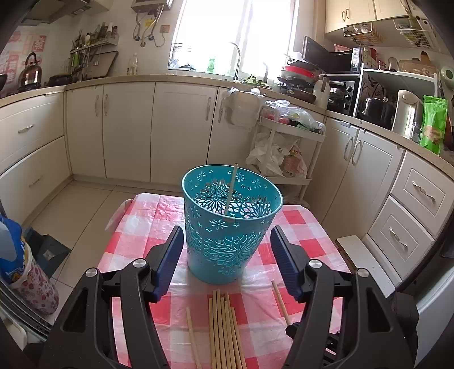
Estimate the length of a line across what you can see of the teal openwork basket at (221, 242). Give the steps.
Real span ≈ 10.5 cm
Edges: (185, 226), (272, 220)
Apparent span = √((272 − 185)² + (226 − 220)²) = 87 px
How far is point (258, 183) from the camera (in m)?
0.27
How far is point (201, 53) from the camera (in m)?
1.25
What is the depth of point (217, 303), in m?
0.22
